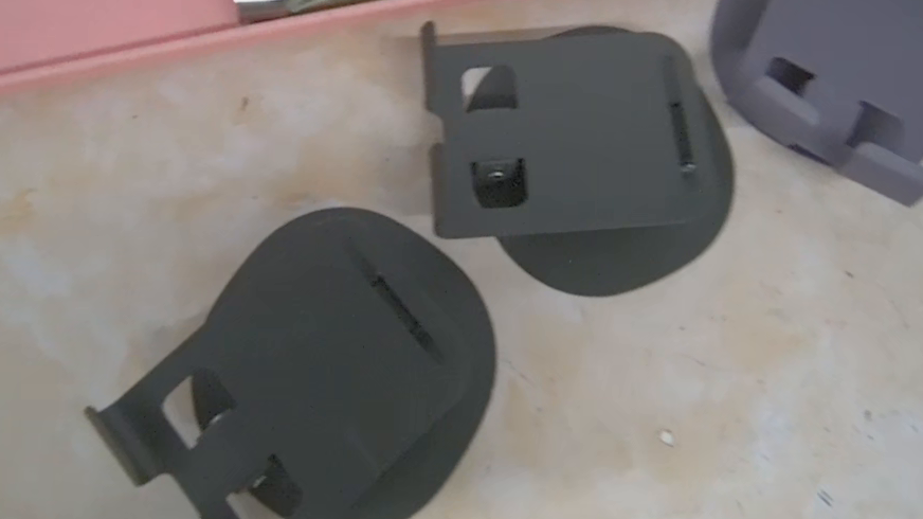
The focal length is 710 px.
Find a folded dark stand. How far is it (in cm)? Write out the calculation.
Position in the image: (314, 388)
Edge pixels: (181, 487), (471, 282)
Span in the image = √((471 − 181)² + (487 − 282)²) = 355 px
Physical span ≈ 9.2 cm
Distance from the camera = focal length × physical span ÷ span in the image = 710 × 9.2 ÷ 355 = 18.4 cm
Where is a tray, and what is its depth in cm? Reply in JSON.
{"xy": [148, 45], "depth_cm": 23.1}
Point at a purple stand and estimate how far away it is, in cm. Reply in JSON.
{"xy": [840, 57], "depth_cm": 21.7}
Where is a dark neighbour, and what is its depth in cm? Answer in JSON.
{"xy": [577, 145], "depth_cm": 20.4}
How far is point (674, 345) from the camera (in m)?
0.21
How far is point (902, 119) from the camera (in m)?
0.21
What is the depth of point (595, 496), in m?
0.19
